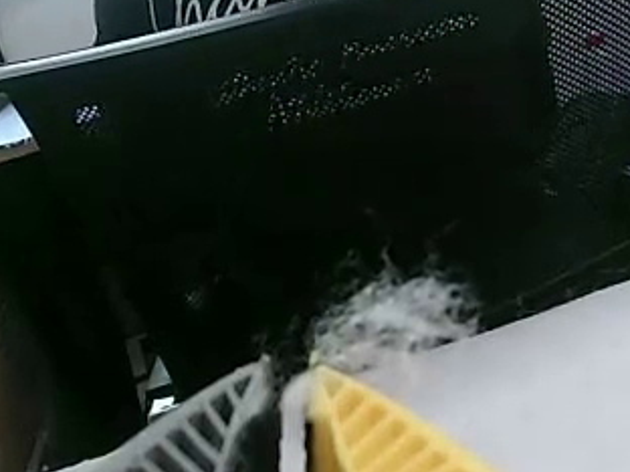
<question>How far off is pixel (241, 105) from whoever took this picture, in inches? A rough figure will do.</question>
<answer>Measured from the camera, pixel (241, 105) is 20 inches away.</answer>
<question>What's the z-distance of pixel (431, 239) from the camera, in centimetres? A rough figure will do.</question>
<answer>The distance between the lens and pixel (431, 239) is 62 centimetres.</answer>
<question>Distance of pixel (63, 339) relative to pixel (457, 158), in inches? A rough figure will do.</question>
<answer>The actual distance between pixel (457, 158) and pixel (63, 339) is close to 53 inches.</answer>
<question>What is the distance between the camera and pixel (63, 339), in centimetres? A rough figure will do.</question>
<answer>The range from the camera to pixel (63, 339) is 176 centimetres.</answer>
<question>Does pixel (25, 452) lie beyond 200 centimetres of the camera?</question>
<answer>No</answer>
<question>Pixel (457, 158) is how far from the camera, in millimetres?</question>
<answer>From the viewpoint of this photo, pixel (457, 158) is 573 millimetres away.</answer>
